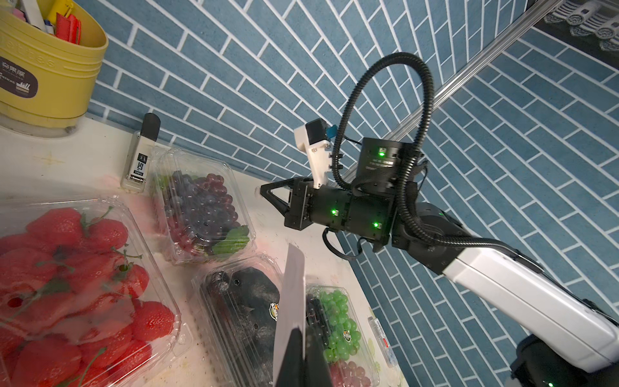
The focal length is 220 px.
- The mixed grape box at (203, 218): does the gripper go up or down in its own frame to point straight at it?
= down
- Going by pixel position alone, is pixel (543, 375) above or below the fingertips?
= below
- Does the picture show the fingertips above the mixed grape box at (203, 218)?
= no
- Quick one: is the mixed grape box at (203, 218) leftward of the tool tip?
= yes
